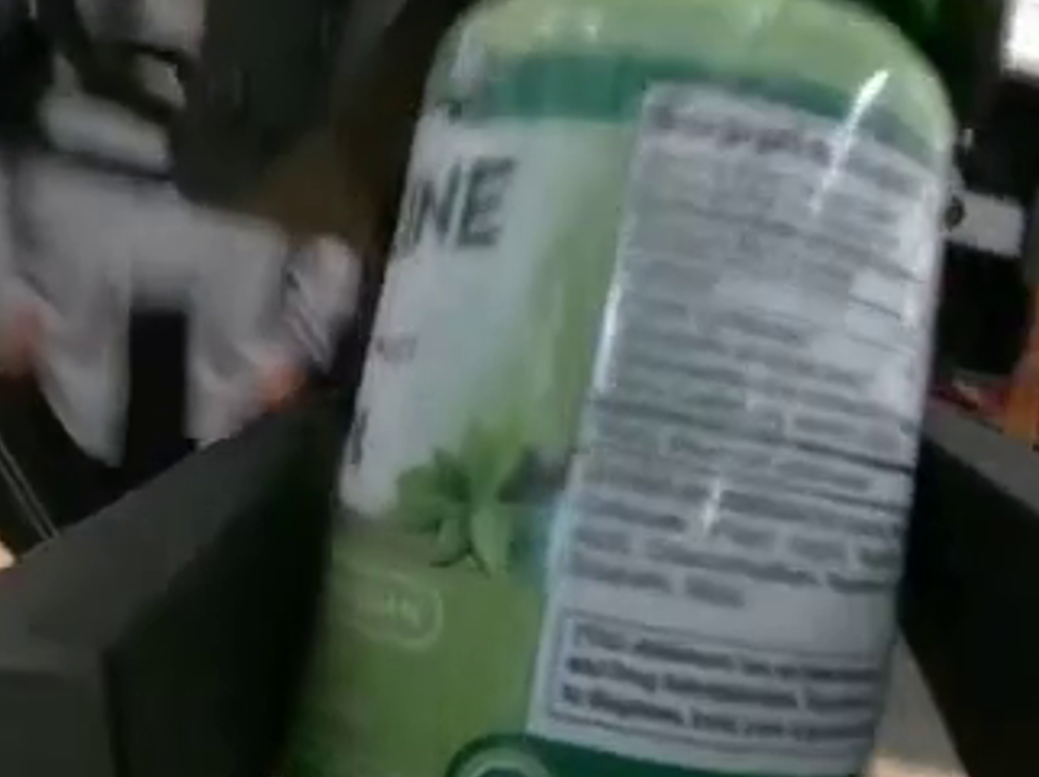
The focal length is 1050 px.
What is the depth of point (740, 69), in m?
0.079
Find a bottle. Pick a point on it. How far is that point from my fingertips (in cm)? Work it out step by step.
Where the fingertips would meet: pixel (594, 427), depth ~ 10.9 cm
Bottle: pixel (605, 636), depth ~ 7.3 cm
Forward = object depth - fingertip depth = 7.3 - 10.9 = -3.6 cm
Right of the fingertips ~ -0.3 cm
Down from the fingertips ~ 0.9 cm
Distance = sqrt(forward**2 + right**2 + down**2) = sqrt((-3.6)**2 + (-0.3)**2 + 0.9**2) = 3.7 cm
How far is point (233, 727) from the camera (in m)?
0.076
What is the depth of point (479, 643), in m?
0.075
